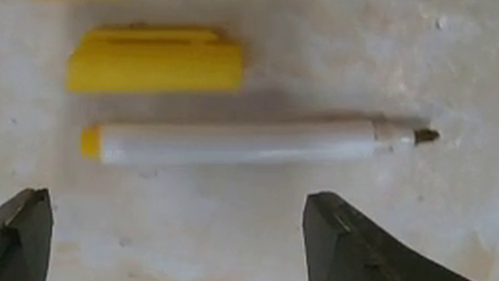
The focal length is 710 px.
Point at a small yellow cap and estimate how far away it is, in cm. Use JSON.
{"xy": [90, 137], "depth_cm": 17.8}
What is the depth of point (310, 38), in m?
0.17
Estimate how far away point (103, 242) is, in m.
0.19
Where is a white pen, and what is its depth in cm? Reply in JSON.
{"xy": [359, 137], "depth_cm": 17.4}
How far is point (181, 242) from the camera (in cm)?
19.1
